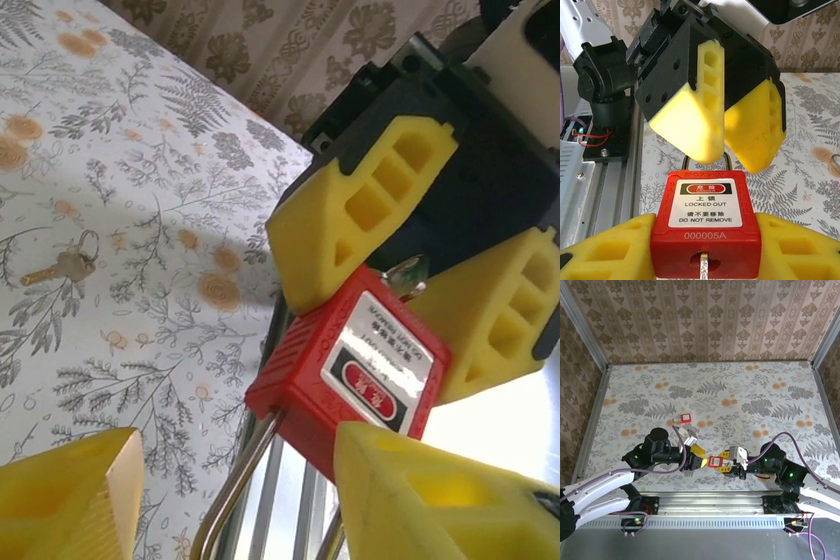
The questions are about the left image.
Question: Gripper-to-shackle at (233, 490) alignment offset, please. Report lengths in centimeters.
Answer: left 0.1 centimeters and down 0.4 centimeters

